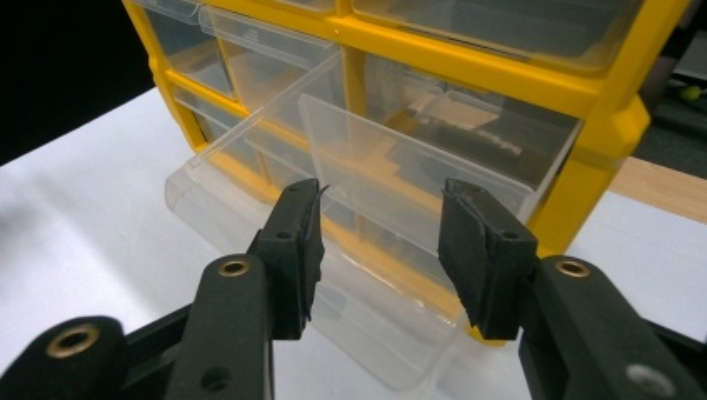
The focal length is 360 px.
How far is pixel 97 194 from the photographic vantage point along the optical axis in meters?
0.42

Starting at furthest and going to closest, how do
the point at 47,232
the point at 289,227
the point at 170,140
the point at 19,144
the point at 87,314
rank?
the point at 19,144 → the point at 170,140 → the point at 47,232 → the point at 87,314 → the point at 289,227

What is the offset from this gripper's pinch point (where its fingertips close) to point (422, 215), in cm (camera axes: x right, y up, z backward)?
(2.5, -0.1, -6.3)

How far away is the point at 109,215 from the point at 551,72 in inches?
17.18

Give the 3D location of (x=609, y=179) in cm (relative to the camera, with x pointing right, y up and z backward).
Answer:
(9.7, 0.8, -13.7)

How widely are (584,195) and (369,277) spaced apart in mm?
206

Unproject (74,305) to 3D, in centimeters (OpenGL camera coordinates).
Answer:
(-25.1, -9.6, -32.4)

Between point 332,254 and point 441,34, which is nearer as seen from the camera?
point 441,34

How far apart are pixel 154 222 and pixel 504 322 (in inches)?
15.38

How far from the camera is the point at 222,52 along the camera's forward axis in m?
0.27

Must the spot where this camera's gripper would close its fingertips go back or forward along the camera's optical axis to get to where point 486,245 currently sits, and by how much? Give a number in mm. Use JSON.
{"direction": "back", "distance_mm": 33}

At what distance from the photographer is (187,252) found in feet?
1.17

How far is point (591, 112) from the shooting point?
0.12 metres

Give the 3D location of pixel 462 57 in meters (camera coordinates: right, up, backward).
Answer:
(0.045, 0.058, -0.146)

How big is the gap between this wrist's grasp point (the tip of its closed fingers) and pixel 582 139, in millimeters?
82

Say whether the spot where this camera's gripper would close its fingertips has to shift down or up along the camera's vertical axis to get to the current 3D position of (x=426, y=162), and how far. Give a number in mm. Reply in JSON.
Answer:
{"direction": "up", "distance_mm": 22}

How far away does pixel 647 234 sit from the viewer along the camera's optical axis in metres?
0.33

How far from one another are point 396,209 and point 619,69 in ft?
0.35

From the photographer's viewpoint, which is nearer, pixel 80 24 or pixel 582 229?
pixel 582 229

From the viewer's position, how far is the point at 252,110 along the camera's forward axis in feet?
0.96

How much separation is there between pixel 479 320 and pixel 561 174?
0.304 ft

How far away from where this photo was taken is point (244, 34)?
216mm

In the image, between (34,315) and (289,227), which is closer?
(289,227)

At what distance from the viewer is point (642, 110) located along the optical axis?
0.12 meters

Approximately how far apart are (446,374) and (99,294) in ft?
1.02

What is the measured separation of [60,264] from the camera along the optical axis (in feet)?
1.17

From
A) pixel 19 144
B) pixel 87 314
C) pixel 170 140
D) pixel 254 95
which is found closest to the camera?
pixel 254 95
